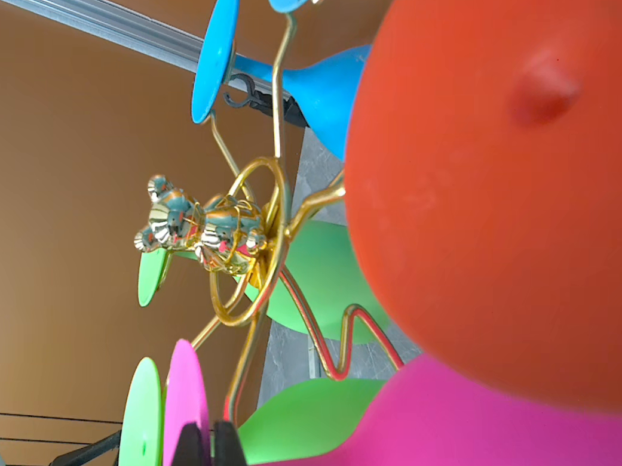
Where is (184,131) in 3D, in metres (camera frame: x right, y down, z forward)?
(-0.232, -0.175, 0.699)

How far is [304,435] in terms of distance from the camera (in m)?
0.22

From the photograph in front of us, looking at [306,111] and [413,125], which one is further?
[306,111]

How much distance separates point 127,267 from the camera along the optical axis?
64.4 cm

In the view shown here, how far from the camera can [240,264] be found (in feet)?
0.53

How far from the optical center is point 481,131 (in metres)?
0.06

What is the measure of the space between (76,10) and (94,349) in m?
0.53

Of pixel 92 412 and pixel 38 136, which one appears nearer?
pixel 38 136

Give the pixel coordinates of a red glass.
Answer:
(582,145)

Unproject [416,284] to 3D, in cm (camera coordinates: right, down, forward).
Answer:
(1.5, 0.7, 7.0)

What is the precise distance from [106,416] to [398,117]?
72.9 centimetres

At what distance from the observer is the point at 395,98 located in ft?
0.26

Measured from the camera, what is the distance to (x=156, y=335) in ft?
2.21

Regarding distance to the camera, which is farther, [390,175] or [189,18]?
[189,18]

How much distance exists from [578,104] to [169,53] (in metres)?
0.73

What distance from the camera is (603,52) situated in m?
0.05

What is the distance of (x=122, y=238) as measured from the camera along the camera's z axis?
640 millimetres

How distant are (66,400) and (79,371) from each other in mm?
46
